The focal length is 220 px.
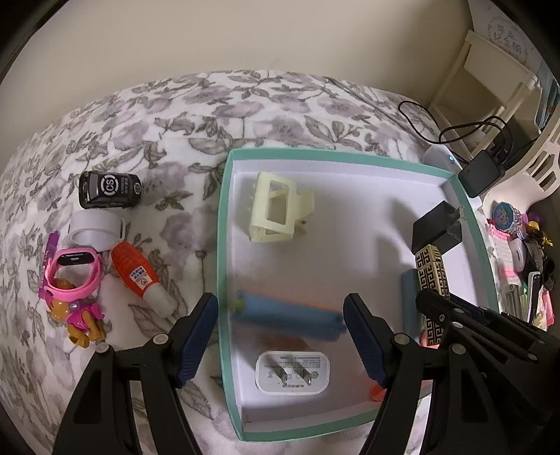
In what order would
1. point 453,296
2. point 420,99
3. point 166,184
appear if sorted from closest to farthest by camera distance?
1. point 453,296
2. point 166,184
3. point 420,99

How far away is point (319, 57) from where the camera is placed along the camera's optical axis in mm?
316

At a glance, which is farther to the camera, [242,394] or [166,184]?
[166,184]

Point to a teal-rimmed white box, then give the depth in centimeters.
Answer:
(224, 217), 15.8 centimeters

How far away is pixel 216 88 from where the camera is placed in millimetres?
279

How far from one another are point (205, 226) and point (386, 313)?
0.578ft

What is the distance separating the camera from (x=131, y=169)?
0.201m

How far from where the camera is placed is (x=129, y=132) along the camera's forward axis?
0.227m

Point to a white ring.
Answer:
[95,231]

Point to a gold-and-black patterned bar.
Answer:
[432,277]

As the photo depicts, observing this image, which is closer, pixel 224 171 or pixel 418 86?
pixel 224 171

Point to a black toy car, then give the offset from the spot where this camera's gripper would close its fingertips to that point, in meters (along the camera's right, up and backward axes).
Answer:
(109, 189), offset (-0.143, 0.078, -0.005)

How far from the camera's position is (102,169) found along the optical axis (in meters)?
0.197

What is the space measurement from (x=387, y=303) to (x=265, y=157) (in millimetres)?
175

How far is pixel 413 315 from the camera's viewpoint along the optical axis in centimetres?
14.9

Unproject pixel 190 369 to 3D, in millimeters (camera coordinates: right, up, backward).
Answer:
(-35, -50, -68)

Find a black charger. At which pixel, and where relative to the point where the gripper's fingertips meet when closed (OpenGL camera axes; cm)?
(438, 228), offset (14.5, 4.6, -2.6)

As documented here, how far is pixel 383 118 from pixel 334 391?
0.381m

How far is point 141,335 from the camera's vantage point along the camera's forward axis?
0.139 meters

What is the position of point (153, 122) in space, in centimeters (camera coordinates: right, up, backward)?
(-18.0, 16.9, -23.6)

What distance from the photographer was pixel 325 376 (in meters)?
0.105

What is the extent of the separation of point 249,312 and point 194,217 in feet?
0.367

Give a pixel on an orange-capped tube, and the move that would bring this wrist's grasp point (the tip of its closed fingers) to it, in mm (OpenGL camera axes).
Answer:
(140, 280), offset (-107, 4, -9)
